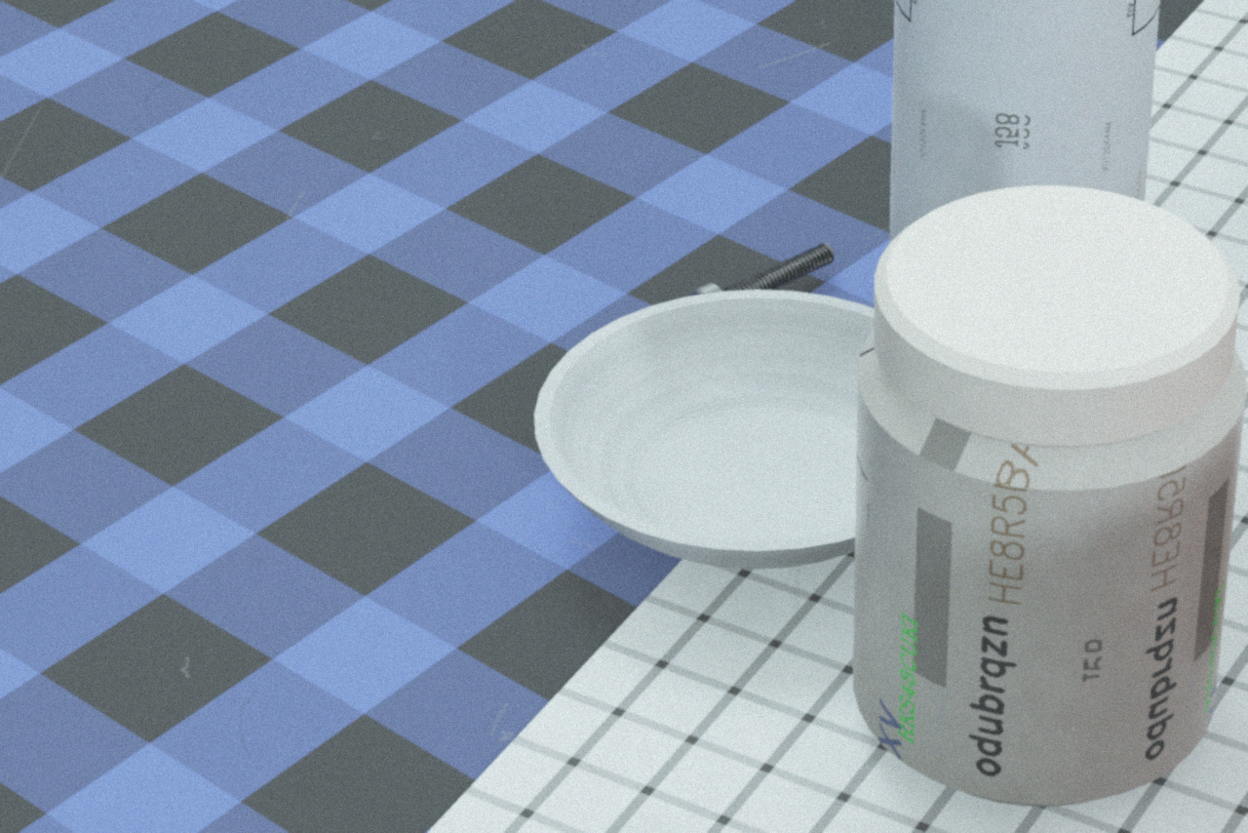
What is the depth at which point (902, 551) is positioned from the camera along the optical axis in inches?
21.48

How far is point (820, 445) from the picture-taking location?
65.2 cm

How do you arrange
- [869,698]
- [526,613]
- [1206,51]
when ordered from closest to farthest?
[869,698]
[526,613]
[1206,51]

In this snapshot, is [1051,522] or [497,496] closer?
[1051,522]

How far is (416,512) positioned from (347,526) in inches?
0.55

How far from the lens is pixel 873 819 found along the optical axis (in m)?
0.569

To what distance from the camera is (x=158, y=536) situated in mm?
642

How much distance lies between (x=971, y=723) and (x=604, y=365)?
5.33 inches

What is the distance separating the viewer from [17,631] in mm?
619

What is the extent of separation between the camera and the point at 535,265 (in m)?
0.718

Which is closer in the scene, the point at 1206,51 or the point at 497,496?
the point at 497,496

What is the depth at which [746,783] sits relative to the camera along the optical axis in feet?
1.893

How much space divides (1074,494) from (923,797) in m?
0.077

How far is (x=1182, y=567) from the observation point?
540 mm

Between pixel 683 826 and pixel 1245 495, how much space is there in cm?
14.5

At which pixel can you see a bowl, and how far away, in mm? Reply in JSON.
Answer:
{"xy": [716, 426], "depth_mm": 658}

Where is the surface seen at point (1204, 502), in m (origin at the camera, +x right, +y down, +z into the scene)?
(0.096, 0.014, 0.536)

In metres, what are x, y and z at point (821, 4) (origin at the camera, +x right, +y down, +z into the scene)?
(0.049, -0.103, 0.811)
